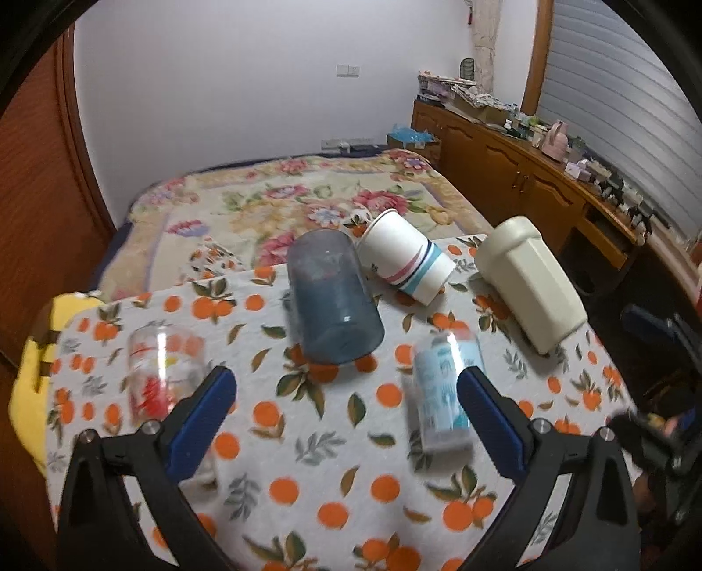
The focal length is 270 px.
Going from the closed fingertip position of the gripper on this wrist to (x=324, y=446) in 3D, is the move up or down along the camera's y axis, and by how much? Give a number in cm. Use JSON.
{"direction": "down", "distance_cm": 7.8}

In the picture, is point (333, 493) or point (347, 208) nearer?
point (333, 493)

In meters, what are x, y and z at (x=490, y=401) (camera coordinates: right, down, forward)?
(0.052, 0.040, 0.083)

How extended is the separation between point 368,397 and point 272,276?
15.9cm

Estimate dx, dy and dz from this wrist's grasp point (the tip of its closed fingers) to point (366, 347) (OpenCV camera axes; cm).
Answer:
(1.4, 0.8, 7.5)

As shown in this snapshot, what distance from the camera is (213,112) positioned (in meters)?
1.364

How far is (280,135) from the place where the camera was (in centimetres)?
169.8

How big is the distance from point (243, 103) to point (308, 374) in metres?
1.929

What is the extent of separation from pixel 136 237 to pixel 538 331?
3.379 ft

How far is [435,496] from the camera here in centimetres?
15.0

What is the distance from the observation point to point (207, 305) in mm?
245

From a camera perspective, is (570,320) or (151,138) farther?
(151,138)

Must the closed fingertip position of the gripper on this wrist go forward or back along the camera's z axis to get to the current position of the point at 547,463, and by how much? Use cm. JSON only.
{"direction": "back", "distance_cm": 8.3}

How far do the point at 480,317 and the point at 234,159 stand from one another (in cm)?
201.1

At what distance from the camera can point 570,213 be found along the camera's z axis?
0.934 metres

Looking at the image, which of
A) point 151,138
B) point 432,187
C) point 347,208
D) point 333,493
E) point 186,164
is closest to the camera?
point 333,493

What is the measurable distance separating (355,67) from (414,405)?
2.127 meters

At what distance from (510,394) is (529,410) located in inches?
1.12

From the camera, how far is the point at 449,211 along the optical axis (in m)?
0.935

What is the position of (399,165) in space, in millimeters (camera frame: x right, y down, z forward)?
(242, -595, 1160)

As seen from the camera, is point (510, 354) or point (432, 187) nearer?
point (510, 354)

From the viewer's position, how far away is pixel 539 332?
0.219m

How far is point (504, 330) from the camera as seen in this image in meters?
0.258

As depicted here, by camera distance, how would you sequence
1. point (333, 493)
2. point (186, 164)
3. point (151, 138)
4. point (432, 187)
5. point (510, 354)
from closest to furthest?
point (333, 493)
point (510, 354)
point (432, 187)
point (151, 138)
point (186, 164)

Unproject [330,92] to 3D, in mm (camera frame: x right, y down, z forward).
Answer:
(-132, -1444, 1568)

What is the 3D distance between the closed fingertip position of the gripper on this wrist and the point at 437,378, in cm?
7.4

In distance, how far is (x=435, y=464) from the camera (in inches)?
6.61
